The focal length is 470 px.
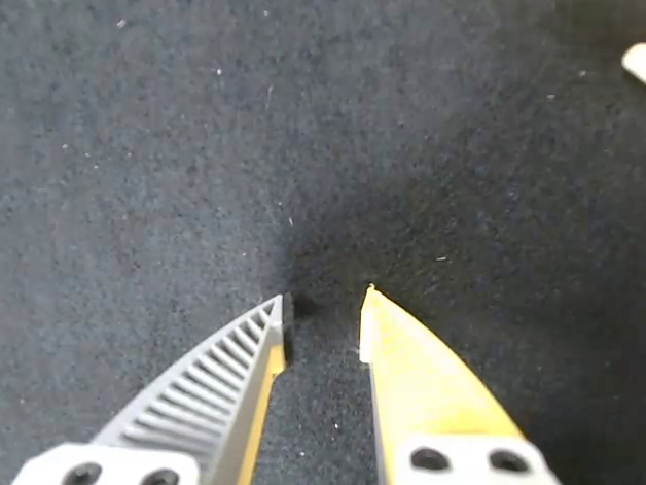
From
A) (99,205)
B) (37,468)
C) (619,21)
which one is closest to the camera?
(37,468)

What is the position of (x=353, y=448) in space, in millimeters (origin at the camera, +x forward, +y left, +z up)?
(134, -9, -58)

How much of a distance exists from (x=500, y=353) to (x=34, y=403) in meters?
0.137

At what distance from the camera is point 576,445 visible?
12.9 centimetres

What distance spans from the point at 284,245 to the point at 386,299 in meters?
0.029

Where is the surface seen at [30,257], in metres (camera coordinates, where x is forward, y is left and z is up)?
(0.129, 0.081, -0.004)

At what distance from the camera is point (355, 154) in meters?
0.112

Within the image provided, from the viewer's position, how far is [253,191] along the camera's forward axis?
4.59 inches

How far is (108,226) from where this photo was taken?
0.406 ft

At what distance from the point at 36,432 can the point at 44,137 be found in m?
0.092

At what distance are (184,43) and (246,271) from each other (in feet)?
0.187

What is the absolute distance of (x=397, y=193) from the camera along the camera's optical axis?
0.374ft

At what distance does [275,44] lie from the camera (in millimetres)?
107

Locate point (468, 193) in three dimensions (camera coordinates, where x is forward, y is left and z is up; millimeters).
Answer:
(112, -35, 12)

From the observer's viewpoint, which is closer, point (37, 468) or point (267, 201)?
point (37, 468)

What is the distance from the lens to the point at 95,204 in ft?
0.401

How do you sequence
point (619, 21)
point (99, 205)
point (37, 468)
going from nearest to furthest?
point (37, 468), point (619, 21), point (99, 205)

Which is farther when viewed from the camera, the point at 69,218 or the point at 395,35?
the point at 69,218

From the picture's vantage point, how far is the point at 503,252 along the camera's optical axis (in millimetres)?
116

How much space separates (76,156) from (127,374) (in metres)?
0.063

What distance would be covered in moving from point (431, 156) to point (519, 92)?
0.076 feet

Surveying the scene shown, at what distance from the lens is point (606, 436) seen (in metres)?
0.127

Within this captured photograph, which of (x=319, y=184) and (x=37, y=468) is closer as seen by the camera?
(x=37, y=468)
